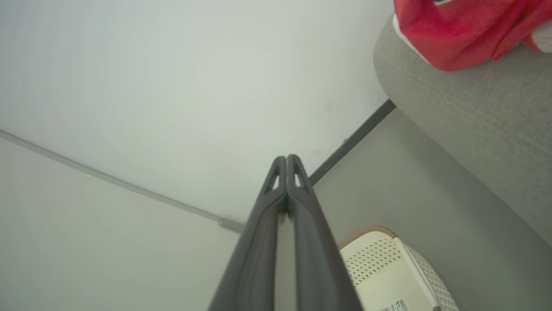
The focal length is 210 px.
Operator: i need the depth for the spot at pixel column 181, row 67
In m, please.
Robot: 0.657
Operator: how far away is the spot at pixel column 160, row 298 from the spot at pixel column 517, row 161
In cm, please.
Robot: 97.9
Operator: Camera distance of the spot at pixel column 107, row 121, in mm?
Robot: 759
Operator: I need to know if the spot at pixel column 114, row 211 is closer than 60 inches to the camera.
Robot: yes
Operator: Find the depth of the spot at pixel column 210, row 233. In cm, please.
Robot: 108.0
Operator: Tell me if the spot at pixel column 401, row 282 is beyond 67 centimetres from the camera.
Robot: no
